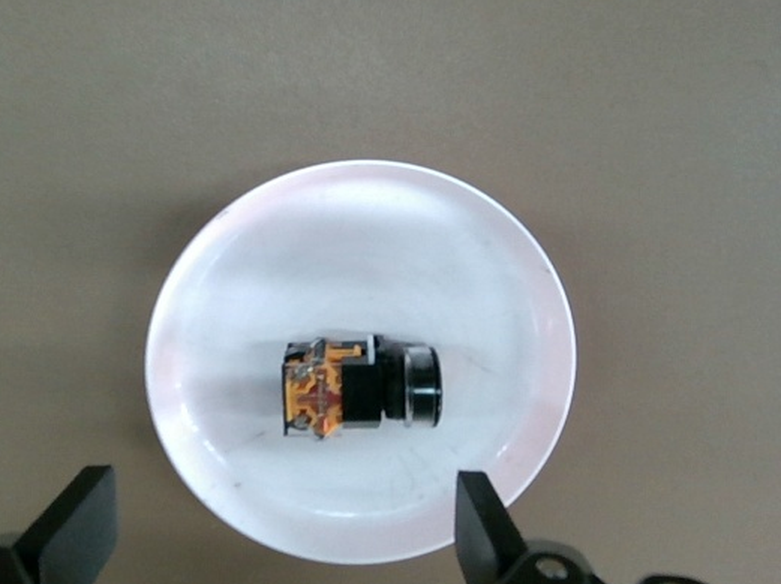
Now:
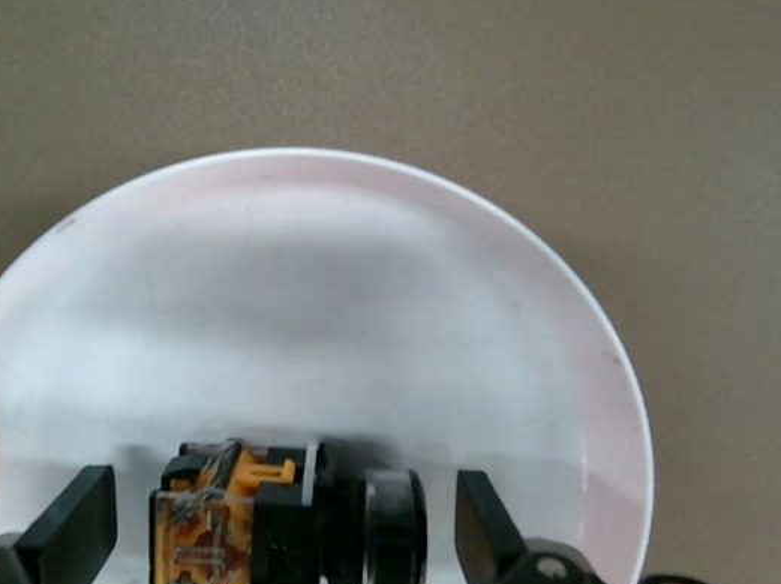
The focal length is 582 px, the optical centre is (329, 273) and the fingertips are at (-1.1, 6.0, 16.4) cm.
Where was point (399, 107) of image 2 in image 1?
[410, 127]
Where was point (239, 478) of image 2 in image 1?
[329, 355]
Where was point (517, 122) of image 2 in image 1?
[484, 130]
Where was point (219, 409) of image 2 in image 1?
[309, 319]
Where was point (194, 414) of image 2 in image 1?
[293, 323]
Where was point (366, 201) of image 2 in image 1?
[393, 187]
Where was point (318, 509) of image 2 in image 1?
[378, 367]
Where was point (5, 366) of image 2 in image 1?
[180, 303]
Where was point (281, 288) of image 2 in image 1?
[343, 243]
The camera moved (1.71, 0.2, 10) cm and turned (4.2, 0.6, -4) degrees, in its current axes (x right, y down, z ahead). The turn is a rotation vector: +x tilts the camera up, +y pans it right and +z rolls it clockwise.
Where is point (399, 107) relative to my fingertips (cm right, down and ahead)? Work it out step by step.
In image 1: (410, 127)
Lens distortion: small
With the camera's turn undone = (410, 127) rotated by (-4.2, -0.6, 4) degrees = (411, 177)
Parallax in y = 177 - 107 = 70 px
Pixels from centre = 177 - 273 = -96 px
Depth = (focal length * move down - pixels from centre * move ahead) / parallax = (582 * 0.2 - (-96) * 10) / 70 = (116.4 - (-960)) / 70 = 1076.4 / 70 = 15.4 cm
Right of the camera = (x - centre x) * depth / focal length = (399 - 329) * 15.4 / 582 = 1.9 cm
Down from the camera = (y - centre y) * depth / focal length = (107 - 273) * 15.4 / 582 = -4.4 cm
Offset = (right, down, depth) - fingertips = (1.9, -4.4, 15.4) - (-1.1, 6.0, 16.4) = (3.0, -10.4, -1.0) cm
Would the fingertips close on that exact spot? no
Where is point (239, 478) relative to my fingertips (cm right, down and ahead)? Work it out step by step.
In image 1: (329, 355)
Lens distortion: small
With the camera's turn undone = (329, 355) rotated by (-4.2, -0.6, 4) degrees = (316, 399)
Parallax in y = 399 - 478 = -79 px
Pixels from centre = 399 - 273 = 126 px
Depth = (focal length * move down - pixels from centre * move ahead) / parallax = (582 * 0.2 - 126 * 10) / (-79) = (116.4 - 1260) / (-79) = -1143.6 / (-79) = 14.5 cm
Right of the camera = (x - centre x) * depth / focal length = (239 - 329) * 14.5 / 582 = -2.2 cm
Down from the camera = (y - centre y) * depth / focal length = (478 - 273) * 14.5 / 582 = 5.1 cm
Offset = (right, down, depth) - fingertips = (-2.2, 5.1, 14.5) - (-1.1, 6.0, 16.4) = (-1.1, -0.9, -1.9) cm
Would the fingertips close on that exact spot? maybe
